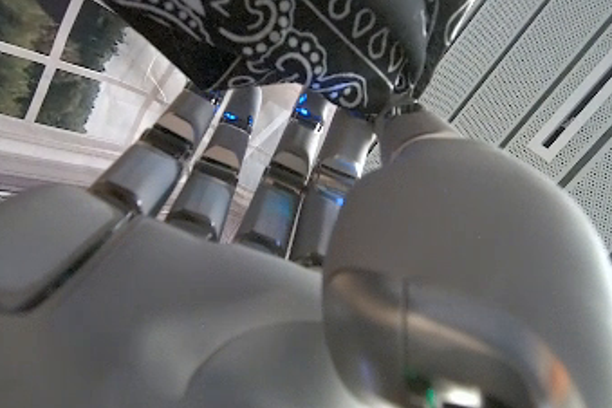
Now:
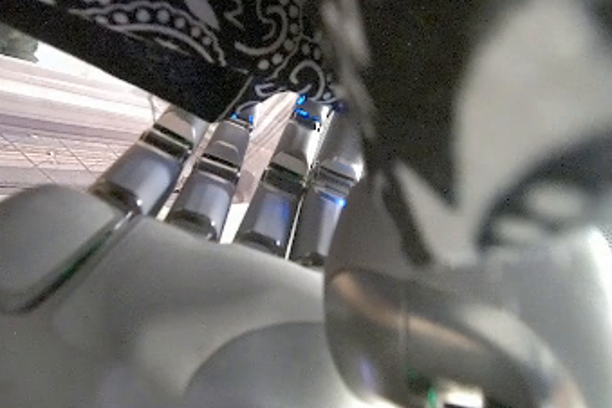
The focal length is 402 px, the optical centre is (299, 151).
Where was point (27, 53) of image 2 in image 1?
[78, 125]
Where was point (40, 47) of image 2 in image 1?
[90, 119]
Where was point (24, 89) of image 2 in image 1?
[72, 158]
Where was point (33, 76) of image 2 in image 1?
[81, 146]
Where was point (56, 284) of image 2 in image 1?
on the gripper
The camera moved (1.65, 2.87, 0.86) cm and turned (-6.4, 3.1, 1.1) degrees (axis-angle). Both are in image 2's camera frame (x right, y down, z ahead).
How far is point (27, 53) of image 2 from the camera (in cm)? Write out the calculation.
Match in image 1: (78, 125)
Lens distortion: small, but non-square pixels can throw off triangulation
Depth by eye ≈ 49.4 cm
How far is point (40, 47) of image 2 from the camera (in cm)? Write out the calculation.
Match in image 1: (90, 119)
Lens distortion: small, but non-square pixels can throw off triangulation
Depth by eye ≈ 49.9 cm
